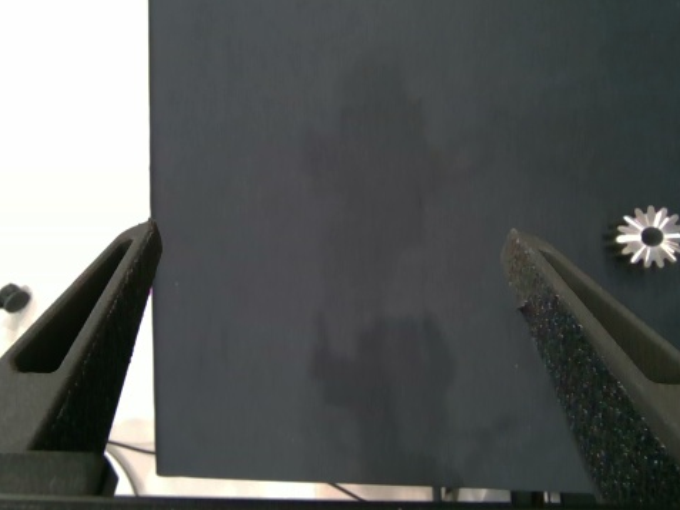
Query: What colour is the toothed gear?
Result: The gear is silver.
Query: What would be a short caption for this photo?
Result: Open gripper above a flat board
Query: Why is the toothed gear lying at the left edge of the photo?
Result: The gear isn't at the left edge; it is at the right edge of the photo.
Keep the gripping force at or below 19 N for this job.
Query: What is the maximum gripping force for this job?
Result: The maximum gripping force is 19 N.
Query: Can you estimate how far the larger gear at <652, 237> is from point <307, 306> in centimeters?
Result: 29.9
